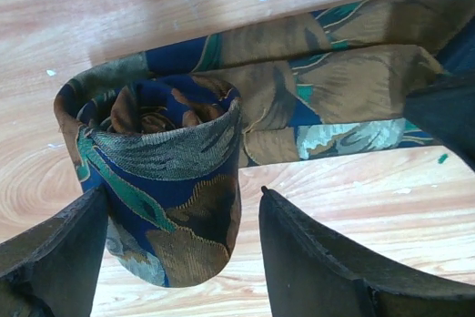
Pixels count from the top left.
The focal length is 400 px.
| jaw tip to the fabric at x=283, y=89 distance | 68 millimetres |
